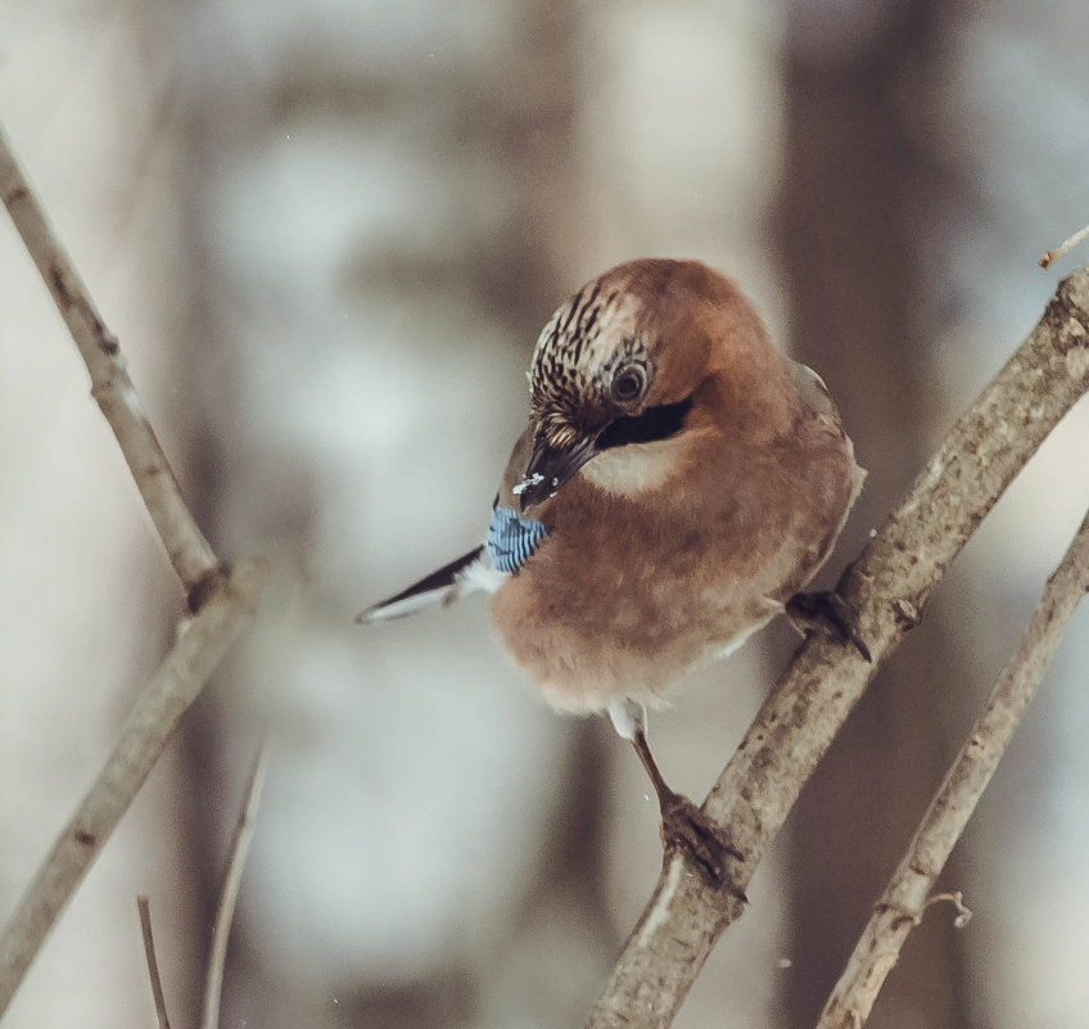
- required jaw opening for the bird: 11 cm
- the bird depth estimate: 55 cm
